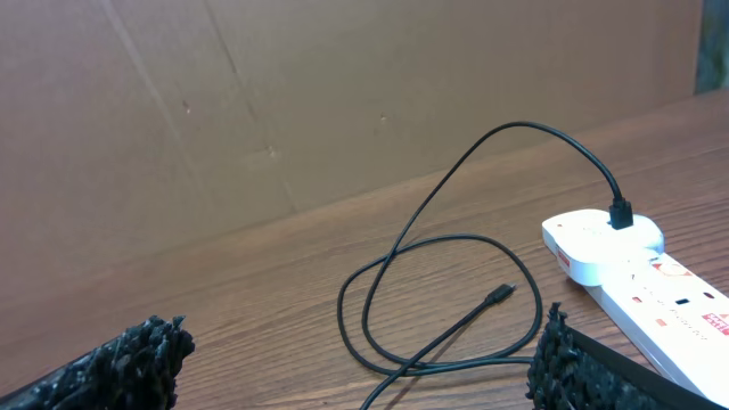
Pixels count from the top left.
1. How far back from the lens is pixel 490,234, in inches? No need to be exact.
~17 in
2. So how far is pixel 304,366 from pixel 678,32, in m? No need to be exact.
~0.68 m
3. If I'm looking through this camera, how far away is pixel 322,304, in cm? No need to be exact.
~41 cm
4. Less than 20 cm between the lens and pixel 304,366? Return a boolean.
false
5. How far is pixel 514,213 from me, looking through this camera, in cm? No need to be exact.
~45 cm
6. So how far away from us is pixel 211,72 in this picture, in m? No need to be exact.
~0.56 m
